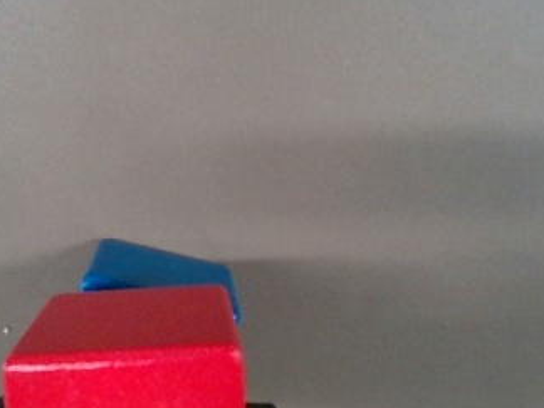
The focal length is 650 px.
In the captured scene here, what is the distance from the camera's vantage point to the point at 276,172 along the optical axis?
0.238 meters

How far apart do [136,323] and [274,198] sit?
98 millimetres

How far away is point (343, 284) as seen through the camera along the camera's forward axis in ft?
0.818

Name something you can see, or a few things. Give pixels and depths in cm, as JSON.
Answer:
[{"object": "blue cube", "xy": [162, 271], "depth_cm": 22.2}, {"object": "red block", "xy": [128, 383], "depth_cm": 13.3}]

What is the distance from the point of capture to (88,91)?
22.4 centimetres

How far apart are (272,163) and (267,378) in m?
0.084

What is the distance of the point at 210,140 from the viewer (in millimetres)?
232

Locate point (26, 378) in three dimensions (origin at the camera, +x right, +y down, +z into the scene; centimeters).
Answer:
(-5.1, 3.6, 12.9)

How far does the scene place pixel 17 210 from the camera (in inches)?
9.00

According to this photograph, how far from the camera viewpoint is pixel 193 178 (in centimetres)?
23.4

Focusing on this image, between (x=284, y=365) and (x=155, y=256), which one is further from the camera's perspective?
(x=284, y=365)

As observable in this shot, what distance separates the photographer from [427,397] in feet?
0.862

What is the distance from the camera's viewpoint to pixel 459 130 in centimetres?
24.3

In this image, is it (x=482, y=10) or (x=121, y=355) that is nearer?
(x=121, y=355)

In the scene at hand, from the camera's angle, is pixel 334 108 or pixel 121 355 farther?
pixel 334 108

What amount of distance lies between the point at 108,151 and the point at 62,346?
0.347 ft

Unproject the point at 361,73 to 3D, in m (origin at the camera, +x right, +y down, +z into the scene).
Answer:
(0.031, -0.046, 0.235)

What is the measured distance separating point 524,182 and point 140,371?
17.2cm
